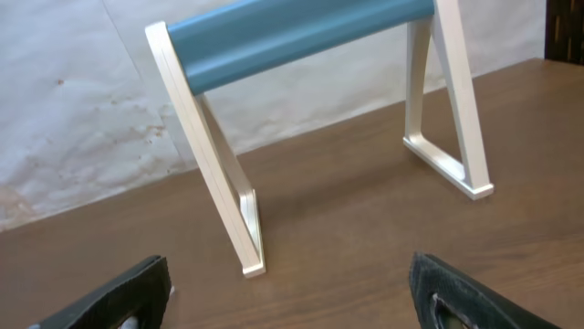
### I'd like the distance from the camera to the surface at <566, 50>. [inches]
The camera is 25.8 inches from the surface at <566, 50>.

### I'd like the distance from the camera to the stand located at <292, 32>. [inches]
The camera is 11.7 inches from the stand located at <292, 32>.

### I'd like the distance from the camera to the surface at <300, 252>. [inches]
The camera is 14.6 inches from the surface at <300, 252>.

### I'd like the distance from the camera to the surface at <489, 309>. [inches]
The camera is 2.5 inches from the surface at <489, 309>.

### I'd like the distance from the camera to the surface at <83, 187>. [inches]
The camera is 26.0 inches from the surface at <83, 187>.

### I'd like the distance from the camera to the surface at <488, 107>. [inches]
The camera is 20.7 inches from the surface at <488, 107>.

